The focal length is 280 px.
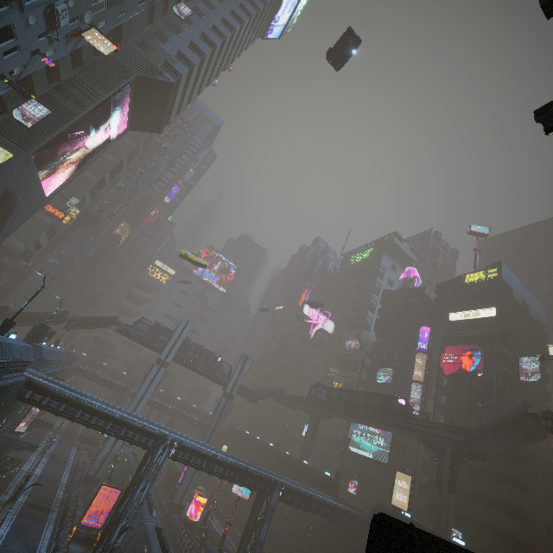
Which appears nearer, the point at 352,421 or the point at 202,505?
the point at 352,421

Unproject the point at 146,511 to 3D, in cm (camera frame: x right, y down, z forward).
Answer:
(-1411, 2545, 3000)

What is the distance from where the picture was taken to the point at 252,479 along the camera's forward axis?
1182 inches

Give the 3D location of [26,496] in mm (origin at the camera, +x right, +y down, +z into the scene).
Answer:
(-27805, 24443, 30734)

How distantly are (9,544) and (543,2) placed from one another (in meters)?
47.3

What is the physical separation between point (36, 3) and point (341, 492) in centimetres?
7037

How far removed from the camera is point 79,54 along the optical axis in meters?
27.0

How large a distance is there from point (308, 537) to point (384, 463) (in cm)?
1644

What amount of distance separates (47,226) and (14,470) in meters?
37.1

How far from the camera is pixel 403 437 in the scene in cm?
4691

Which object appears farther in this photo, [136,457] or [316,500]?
[136,457]

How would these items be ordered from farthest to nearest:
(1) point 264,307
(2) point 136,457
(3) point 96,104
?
1. (1) point 264,307
2. (2) point 136,457
3. (3) point 96,104

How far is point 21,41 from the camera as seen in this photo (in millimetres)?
18984

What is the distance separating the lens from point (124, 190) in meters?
71.8

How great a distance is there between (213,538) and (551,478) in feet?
160

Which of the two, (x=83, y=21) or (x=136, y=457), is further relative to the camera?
(x=136, y=457)

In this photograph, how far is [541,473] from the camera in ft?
119

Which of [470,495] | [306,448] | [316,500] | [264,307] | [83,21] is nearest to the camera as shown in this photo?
[83,21]

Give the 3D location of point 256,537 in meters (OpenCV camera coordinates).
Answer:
(-2.10, 27.03, 28.59)

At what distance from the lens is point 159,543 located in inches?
902

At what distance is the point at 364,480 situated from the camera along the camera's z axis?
156 feet

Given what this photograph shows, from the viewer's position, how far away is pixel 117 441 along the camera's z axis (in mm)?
42750

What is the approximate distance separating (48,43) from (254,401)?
5844 cm
